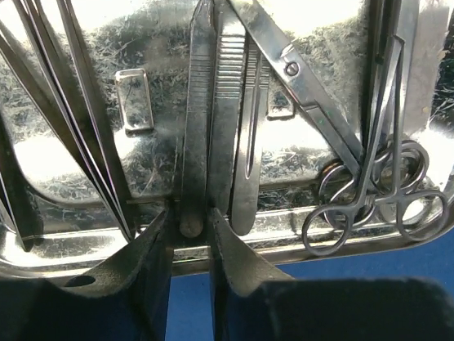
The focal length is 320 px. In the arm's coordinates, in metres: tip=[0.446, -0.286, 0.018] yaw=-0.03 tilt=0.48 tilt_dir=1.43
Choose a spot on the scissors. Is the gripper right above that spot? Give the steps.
Scissors: pixel (402, 194)
Going straight down, the gripper lands at: (191, 213)
Gap right in the image: about 0.099 m
Gap up in the image: about 0.009 m
Image right, in the arm's axes = (cos(yaw), sin(yaw)) = (cos(-0.03), sin(-0.03)) = (1.000, -0.030)
Image up, in the arm's axes = (-sin(yaw), cos(yaw)) = (0.030, 1.000)
Move = gap right * image right + gap up * image up = 0.099 * (1.000, -0.030) + 0.009 * (0.030, 1.000) = (0.099, 0.006) m
Target = tip + move = (0.446, -0.286) + (0.099, 0.006) = (0.545, -0.280) m
Distance to move = sqrt(0.099^2 + 0.006^2) = 0.099 m
Lined up (within 0.02 m)? 0.099 >= 0.02, so no
